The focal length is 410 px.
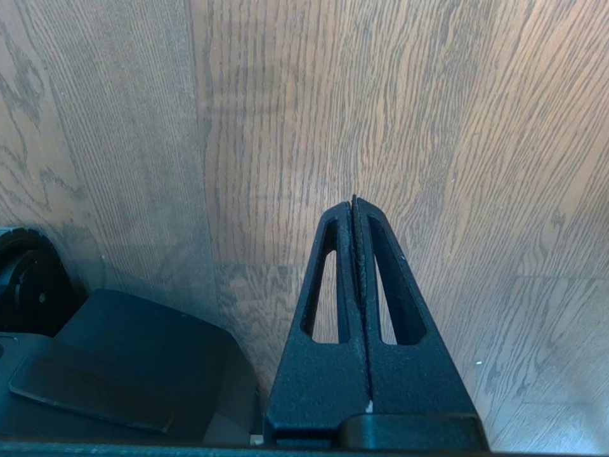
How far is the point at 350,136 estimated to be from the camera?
39.9cm

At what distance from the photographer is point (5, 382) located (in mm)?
284

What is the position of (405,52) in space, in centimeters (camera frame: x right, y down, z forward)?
(8.8, -15.4, 35.2)

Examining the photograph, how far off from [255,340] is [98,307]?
0.227 metres

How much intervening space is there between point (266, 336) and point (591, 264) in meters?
0.439

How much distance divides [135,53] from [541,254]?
19.40 inches

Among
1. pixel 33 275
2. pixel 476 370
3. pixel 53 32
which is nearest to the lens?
pixel 53 32

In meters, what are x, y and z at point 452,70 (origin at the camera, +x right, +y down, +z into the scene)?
(0.133, -0.143, 0.360)

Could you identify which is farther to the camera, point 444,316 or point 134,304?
point 444,316

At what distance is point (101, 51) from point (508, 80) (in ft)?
1.195

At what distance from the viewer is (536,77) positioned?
36.3 centimetres

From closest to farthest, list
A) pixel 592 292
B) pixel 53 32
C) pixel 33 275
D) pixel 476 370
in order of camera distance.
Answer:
pixel 53 32
pixel 33 275
pixel 592 292
pixel 476 370

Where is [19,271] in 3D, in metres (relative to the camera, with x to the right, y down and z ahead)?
(-0.286, 0.043, 0.413)

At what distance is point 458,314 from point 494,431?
1.158 ft

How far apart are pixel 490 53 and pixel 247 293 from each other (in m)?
0.383

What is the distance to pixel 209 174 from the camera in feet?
1.398

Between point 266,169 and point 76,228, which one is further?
point 76,228

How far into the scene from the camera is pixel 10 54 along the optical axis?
0.359 metres

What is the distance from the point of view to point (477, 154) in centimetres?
41.0

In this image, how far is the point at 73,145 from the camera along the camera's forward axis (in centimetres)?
40.9

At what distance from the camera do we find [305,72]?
0.363 m

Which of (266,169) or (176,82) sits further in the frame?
(266,169)

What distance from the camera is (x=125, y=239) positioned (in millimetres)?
480
